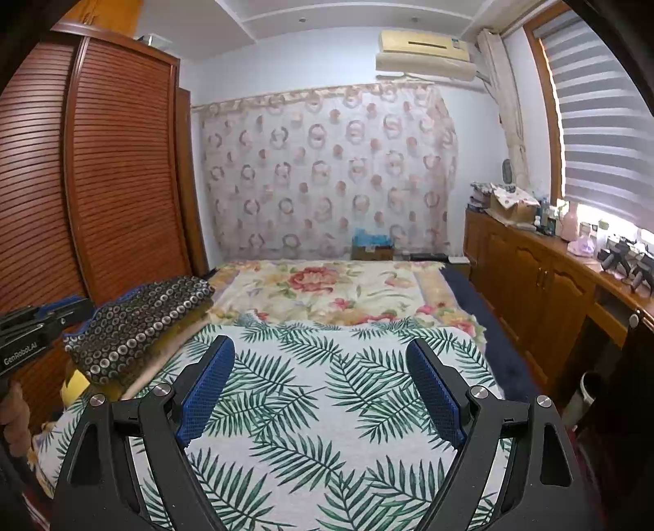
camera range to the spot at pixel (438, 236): 2.04 m.
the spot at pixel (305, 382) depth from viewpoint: 0.34 m.
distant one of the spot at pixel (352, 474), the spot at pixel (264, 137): The spot at pixel (264, 137).
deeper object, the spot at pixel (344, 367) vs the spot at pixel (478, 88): The spot at pixel (478, 88).
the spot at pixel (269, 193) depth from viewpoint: 2.09 m.
